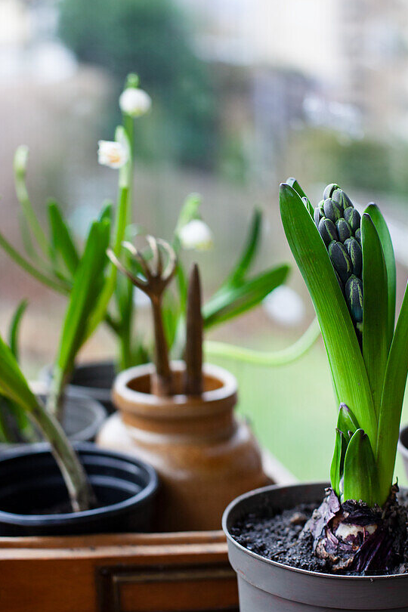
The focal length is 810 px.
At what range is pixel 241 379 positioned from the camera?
1.46 meters

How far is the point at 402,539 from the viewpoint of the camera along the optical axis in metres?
0.49

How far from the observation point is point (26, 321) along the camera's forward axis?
136 centimetres

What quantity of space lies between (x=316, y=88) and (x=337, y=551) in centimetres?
115

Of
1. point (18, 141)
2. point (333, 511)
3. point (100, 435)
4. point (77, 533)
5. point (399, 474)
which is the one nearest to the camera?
point (333, 511)

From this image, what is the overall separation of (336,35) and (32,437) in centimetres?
96

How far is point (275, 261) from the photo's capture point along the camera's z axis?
1.50m

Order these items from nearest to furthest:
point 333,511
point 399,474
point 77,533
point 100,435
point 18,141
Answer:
1. point 333,511
2. point 77,533
3. point 100,435
4. point 399,474
5. point 18,141

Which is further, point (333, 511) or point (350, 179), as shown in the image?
point (350, 179)

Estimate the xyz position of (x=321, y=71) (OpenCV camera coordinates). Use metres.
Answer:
(0.21, -0.42, 1.48)

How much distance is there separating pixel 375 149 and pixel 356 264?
3.72 ft

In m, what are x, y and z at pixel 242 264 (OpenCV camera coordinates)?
(0.04, -0.04, 0.86)

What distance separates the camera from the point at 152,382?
0.76m

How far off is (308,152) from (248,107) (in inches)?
5.3

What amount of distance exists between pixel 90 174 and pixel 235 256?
0.97ft

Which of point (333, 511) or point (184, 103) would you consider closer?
point (333, 511)

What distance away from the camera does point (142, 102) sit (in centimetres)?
78

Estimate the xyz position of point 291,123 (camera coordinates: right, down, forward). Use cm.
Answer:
(16, -33, 148)

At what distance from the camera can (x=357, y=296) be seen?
468 millimetres

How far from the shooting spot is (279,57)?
1454 mm

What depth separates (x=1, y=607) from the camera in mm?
572

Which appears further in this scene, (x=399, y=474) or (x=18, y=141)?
(x=18, y=141)

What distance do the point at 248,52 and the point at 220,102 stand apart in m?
0.10
